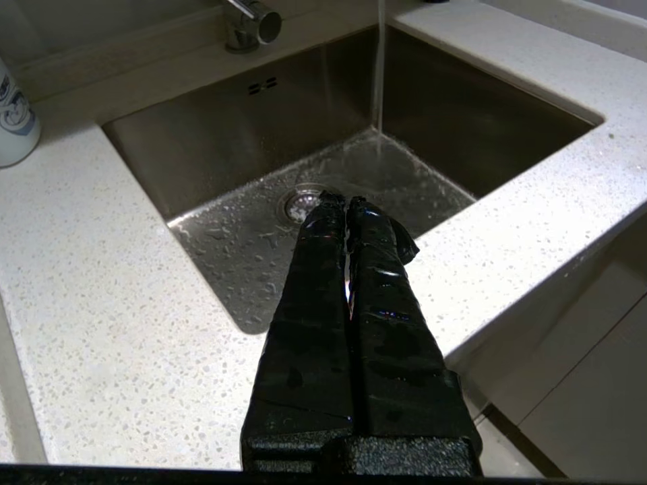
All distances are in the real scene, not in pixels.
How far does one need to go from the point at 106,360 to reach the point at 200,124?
1.353 feet

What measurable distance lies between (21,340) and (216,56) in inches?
19.11

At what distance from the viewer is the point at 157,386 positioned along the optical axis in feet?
1.035

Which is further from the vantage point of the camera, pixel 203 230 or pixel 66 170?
pixel 203 230

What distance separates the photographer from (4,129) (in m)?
0.457

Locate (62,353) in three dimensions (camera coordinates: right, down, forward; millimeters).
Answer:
(-205, 88, 335)

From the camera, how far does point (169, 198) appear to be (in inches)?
26.58

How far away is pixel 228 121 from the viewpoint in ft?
2.213

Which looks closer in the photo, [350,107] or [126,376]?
[126,376]

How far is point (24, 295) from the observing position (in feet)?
1.221

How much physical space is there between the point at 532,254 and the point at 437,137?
41.3cm

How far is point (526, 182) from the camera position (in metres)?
0.461

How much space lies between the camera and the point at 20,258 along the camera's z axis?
39.9 centimetres

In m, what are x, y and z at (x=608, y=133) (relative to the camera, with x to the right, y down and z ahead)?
(0.322, -0.123, 0.517)

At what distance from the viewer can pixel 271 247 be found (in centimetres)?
68.2

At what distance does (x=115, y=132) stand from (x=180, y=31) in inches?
7.74

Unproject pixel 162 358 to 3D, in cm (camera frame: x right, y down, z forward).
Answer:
(-12.3, 8.9, 33.0)

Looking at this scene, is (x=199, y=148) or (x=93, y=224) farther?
(x=199, y=148)

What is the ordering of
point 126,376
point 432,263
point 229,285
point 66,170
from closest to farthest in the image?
point 126,376
point 432,263
point 66,170
point 229,285

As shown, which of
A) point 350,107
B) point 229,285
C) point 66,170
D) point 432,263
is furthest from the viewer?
point 350,107

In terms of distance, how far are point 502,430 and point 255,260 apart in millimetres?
811

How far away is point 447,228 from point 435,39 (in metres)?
0.402

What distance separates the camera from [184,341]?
33.9 cm
